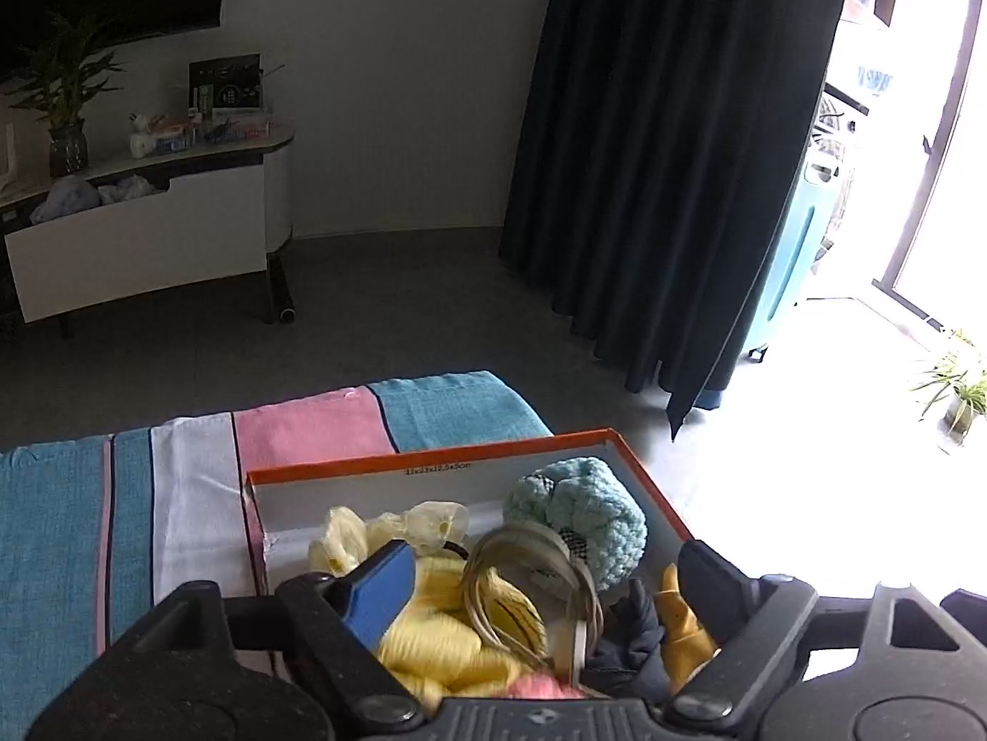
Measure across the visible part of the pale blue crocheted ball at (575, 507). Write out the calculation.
True size ≈ 7.4 cm
Endpoints: (531, 473), (641, 558)
Apparent size = √((641 − 531)² + (558 − 473)²) = 139 px
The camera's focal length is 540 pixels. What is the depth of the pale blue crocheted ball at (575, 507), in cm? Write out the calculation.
Depth = focal length × true size / apparent size = 540 × 7.4 / 139 = 28.7 cm
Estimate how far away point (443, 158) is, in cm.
141.5
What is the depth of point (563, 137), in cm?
121.1
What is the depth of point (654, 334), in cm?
107.7
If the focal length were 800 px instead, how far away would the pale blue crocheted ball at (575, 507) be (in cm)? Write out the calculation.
Depth = focal length × true size / apparent size = 800 × 7.4 / 139 = 42.6 cm
